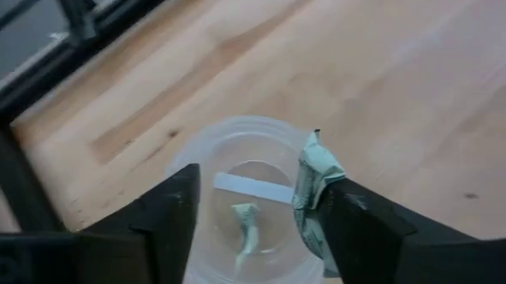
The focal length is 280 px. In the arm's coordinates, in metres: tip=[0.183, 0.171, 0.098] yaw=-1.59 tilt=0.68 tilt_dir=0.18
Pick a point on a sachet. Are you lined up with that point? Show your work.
Sachet: at (313, 190)
Where the gripper would land if lowered straight down: (271, 200)
Gap right in the picture ≈ 0.019 m
Gap up in the picture ≈ -0.005 m (measured in the arm's xy plane; from this camera angle, the point appears above the landing spot)
Picture right, in the arm's axes = (cos(yaw), sin(yaw)) = (cos(-1.59), sin(-1.59)) = (-0.019, -1.000)
Picture up, in the arm's axes = (-sin(yaw), cos(yaw)) = (1.000, -0.019)
Move = gap right * picture right + gap up * picture up = 0.019 * (-0.019, -1.000) + (-0.005) * (1.000, -0.019) = (-0.005, -0.019) m
Goal = tip + move = (0.183, 0.171) + (-0.005, -0.019) = (0.178, 0.152) m
Distance to move = sqrt((-0.005)^2 + (-0.019)^2) = 0.01965 m
Lined up (within 0.02 m)? 0.01965 < 0.02, so yes
